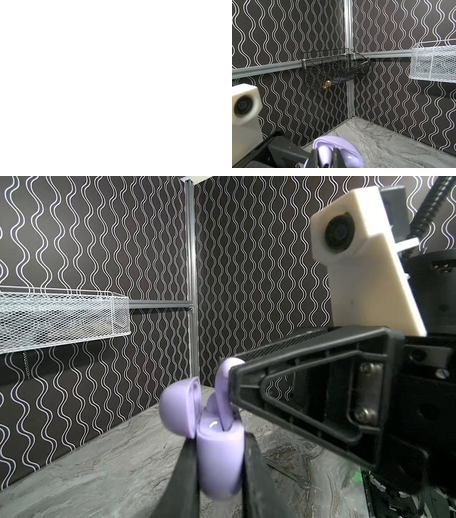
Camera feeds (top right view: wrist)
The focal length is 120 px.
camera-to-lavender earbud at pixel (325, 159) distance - 8 cm
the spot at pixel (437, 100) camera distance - 59 cm
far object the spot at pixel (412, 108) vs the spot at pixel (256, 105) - the spot at pixel (412, 108)
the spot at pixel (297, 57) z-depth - 55 cm
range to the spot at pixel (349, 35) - 78 cm
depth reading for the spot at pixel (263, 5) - 42 cm
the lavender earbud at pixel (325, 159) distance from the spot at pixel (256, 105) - 9 cm
